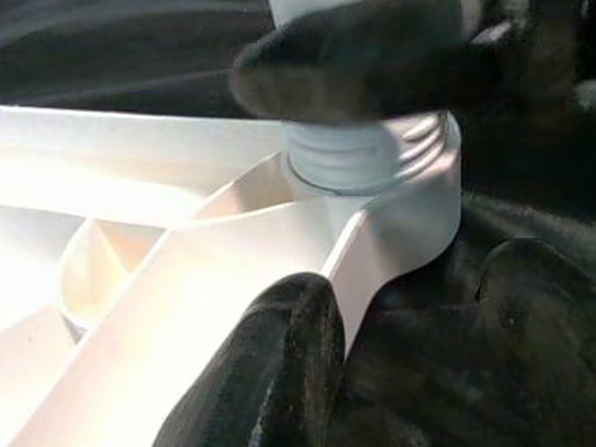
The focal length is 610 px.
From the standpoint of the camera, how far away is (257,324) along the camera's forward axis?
0.08m

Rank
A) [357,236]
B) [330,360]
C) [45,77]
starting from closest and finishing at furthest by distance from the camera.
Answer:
1. [330,360]
2. [357,236]
3. [45,77]

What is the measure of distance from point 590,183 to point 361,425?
11.6cm

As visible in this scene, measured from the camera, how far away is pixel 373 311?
19.3 cm

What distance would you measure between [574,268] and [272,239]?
10.5cm

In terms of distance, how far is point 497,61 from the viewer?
112 millimetres

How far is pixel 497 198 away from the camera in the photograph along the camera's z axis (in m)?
0.21

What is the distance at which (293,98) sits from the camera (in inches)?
5.29

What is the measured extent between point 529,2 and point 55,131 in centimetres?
20.7

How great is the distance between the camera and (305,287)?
0.295 ft

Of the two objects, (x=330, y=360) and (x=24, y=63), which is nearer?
(x=330, y=360)

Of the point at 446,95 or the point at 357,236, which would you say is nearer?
the point at 446,95

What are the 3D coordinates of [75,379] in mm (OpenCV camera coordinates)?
(-46, 32, 131)

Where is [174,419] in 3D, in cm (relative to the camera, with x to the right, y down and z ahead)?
(-1.3, 2.1, 6.8)

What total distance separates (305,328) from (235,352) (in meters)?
0.01

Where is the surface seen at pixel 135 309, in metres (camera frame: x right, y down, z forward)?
(-0.039, 0.021, 0.153)

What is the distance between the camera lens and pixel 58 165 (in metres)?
0.27

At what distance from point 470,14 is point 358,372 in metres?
0.11

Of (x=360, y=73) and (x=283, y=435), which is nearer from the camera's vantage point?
(x=283, y=435)

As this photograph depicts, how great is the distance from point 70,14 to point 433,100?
1.179 feet

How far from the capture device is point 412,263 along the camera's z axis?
192 millimetres

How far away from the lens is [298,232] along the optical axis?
6.97 inches

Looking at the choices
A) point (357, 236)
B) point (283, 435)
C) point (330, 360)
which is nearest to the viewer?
point (283, 435)
